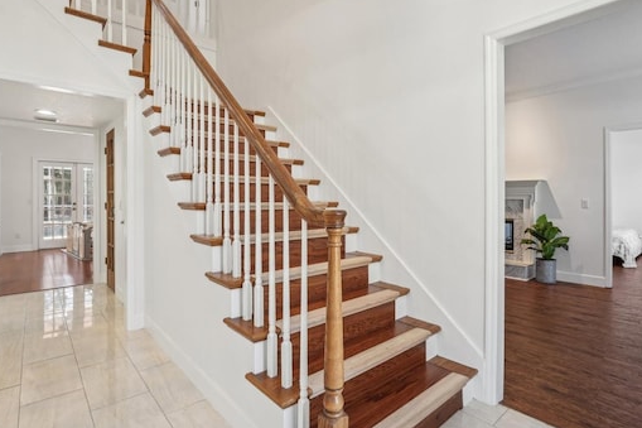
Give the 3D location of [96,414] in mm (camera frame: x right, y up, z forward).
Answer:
(-1185, -1053, 1969)

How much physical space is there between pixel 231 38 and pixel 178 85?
210 centimetres

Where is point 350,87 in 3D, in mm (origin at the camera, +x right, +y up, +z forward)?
(239, 1040, 2869)

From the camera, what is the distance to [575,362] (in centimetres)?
250

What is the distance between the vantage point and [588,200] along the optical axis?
4.74 meters

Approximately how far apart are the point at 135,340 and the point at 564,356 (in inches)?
128

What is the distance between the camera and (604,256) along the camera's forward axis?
4.63 metres

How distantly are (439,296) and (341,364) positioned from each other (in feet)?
3.95

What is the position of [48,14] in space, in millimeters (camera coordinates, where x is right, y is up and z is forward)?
(-2103, 1544, 2695)

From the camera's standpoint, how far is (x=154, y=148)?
2926 mm

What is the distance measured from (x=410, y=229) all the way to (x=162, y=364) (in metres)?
1.96

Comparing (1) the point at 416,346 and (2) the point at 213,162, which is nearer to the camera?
(1) the point at 416,346

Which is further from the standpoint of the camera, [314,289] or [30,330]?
[30,330]

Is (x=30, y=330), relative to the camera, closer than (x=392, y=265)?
No

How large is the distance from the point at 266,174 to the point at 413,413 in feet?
6.33

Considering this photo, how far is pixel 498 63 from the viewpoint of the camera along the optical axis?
6.54 ft

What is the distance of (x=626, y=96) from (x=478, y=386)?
4.48 m

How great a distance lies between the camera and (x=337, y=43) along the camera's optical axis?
298cm

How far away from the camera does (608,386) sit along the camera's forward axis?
7.21 feet

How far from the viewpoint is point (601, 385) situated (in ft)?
7.25

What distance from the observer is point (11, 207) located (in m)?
7.89

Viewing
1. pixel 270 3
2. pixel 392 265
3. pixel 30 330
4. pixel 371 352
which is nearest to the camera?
pixel 371 352

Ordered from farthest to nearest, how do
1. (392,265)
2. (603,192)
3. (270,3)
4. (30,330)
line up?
(603,192), (270,3), (30,330), (392,265)
